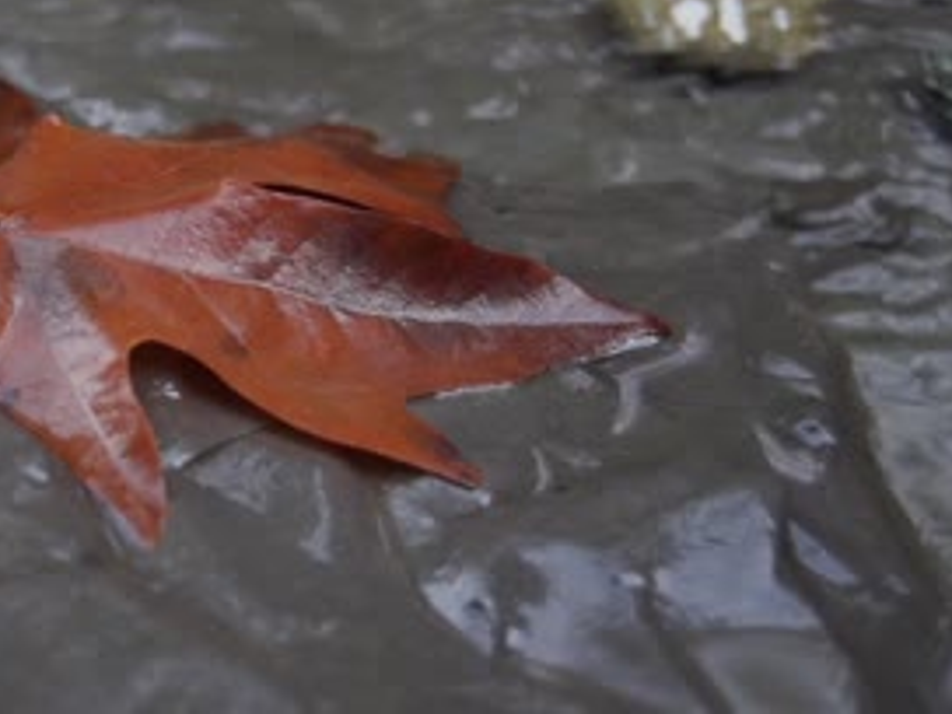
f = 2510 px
The wet rock at x=722, y=12 sits 52.8 centimeters from the camera.
Relative to the camera, the wet maple leaf at x=197, y=271 sits at a depth of 37.9 centimeters.
